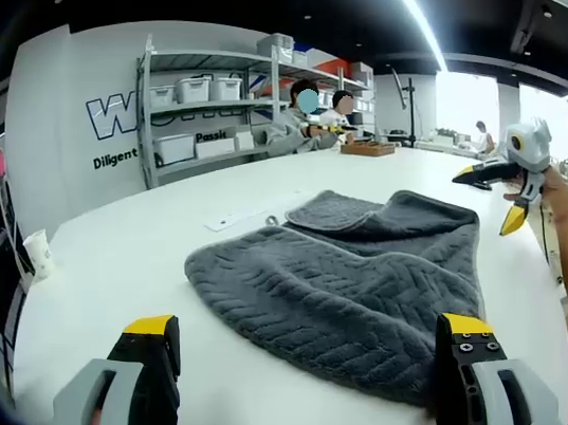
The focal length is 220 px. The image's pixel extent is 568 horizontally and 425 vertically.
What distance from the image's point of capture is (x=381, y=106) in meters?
5.33

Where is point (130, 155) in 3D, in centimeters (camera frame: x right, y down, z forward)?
(-169.4, -62.5, 197.8)

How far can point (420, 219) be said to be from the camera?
0.33 meters

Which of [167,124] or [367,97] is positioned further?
[367,97]

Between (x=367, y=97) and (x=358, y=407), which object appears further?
(x=367, y=97)

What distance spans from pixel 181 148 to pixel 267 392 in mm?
2353

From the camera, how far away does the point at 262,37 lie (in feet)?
8.89

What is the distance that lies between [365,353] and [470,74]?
21.946 feet

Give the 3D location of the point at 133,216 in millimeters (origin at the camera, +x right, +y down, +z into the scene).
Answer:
(-426, 6, 529)

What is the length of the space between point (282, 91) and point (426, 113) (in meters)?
4.28

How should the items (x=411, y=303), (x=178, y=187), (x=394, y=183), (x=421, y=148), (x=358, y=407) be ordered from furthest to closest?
(x=421, y=148) > (x=178, y=187) > (x=394, y=183) > (x=411, y=303) > (x=358, y=407)

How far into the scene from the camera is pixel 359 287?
0.20m

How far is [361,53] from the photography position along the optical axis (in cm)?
391.9

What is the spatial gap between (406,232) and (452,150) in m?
3.16

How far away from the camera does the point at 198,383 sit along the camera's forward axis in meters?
0.13

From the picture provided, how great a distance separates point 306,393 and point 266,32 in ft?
13.05

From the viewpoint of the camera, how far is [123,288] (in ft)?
0.80

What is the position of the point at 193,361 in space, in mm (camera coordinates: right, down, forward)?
(-83, 127, 152)

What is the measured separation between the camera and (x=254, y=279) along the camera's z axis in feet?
0.76

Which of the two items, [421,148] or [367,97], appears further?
[367,97]

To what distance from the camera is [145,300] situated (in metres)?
0.22

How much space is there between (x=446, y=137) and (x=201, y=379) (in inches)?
154.61

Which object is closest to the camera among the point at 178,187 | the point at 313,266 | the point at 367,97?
the point at 313,266
